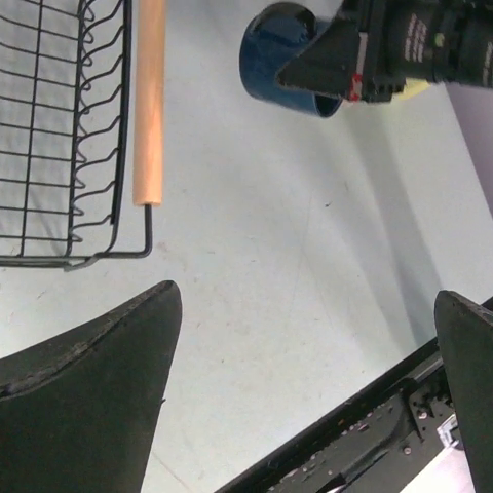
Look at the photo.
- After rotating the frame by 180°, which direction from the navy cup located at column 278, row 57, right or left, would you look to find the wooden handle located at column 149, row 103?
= right
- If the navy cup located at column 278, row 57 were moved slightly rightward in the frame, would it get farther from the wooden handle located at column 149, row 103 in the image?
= yes
